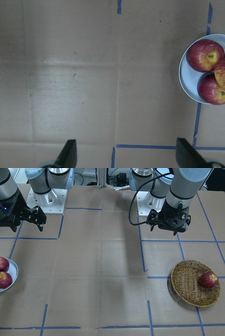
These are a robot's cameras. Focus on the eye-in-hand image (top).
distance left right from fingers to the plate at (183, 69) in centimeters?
right 17.2
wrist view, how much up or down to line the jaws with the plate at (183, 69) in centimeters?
up 6.8
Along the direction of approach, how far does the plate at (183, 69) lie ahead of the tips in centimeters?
28.5
